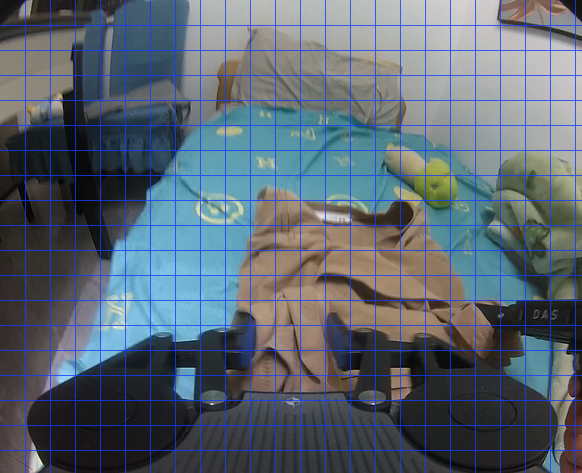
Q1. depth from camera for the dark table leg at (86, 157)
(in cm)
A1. I'd estimate 54.6 cm.

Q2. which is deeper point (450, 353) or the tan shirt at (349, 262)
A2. Looks like the tan shirt at (349, 262).

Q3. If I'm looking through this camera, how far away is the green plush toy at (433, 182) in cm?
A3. It's roughly 51.9 cm from the lens.

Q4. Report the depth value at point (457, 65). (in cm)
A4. 93.3 cm or so.

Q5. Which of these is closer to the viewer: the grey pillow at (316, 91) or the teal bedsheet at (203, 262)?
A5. That would be the teal bedsheet.

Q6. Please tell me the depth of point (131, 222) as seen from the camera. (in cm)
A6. Estimated at 91.7 cm.

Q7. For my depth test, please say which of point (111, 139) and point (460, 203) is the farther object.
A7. Point (111, 139), it's more distant.

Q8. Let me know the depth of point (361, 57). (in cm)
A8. Point (361, 57) sits about 93.4 cm away.

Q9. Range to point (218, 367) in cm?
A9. About 7.3 cm.

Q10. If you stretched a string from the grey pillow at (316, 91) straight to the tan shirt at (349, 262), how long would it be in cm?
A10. Roughly 88.5 cm in a straight line.

